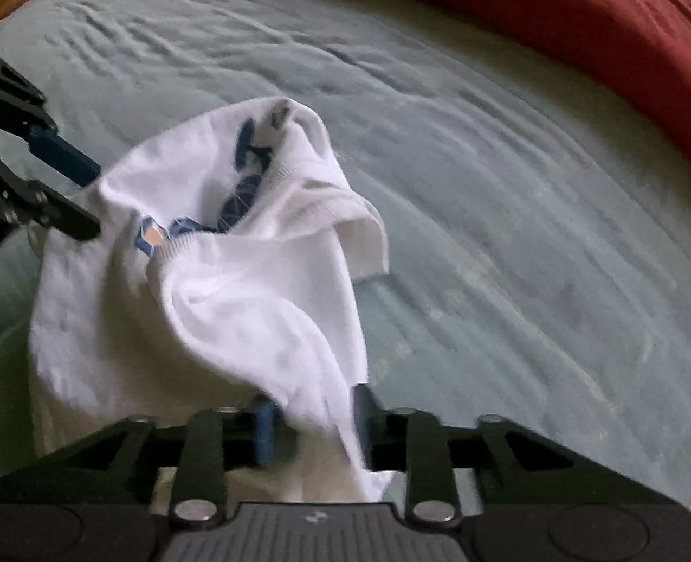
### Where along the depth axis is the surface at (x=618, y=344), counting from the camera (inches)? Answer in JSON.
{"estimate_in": 10.8}

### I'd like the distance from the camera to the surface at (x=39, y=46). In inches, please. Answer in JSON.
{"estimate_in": 19.9}

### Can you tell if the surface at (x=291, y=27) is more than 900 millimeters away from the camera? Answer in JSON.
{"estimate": false}

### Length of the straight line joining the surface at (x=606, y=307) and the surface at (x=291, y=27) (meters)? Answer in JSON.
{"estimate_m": 0.469}

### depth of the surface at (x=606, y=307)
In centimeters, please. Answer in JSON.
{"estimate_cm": 28.7}

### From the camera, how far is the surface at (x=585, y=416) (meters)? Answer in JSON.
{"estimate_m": 0.256}

